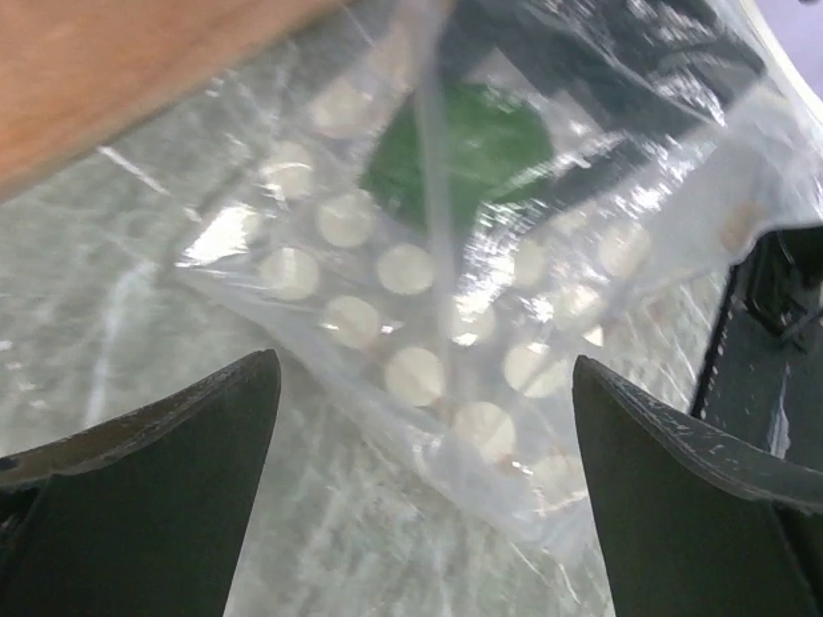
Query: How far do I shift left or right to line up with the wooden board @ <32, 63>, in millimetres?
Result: 199 millimetres left, approximately.
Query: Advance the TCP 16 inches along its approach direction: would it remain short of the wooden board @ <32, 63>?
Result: no
